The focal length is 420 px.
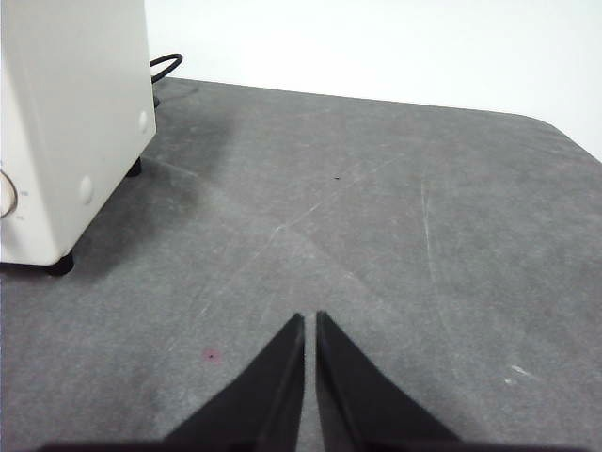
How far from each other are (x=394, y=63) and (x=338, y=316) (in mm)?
503

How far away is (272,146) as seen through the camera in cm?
49.7

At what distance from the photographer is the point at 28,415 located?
0.673 feet

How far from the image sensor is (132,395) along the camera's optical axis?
22.1 centimetres

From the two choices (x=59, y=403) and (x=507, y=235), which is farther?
(x=507, y=235)

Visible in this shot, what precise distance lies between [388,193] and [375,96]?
1.026 feet

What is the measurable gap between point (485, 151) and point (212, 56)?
0.424 meters

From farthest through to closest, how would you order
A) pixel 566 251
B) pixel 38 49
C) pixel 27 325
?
pixel 566 251
pixel 27 325
pixel 38 49

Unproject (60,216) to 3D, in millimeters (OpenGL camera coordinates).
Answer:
(-143, 5, -247)

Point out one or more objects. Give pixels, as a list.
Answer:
- black power cord [170, 68]

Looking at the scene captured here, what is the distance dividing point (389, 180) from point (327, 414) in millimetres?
382

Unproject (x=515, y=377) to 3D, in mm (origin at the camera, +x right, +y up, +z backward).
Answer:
(127, -93, -260)

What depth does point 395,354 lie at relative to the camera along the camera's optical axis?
26.3 centimetres

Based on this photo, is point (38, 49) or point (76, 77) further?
point (76, 77)

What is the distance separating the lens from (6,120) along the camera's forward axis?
0.666ft

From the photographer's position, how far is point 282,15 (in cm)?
62.1

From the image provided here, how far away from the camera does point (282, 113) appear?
0.594 m

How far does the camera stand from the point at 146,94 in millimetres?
369
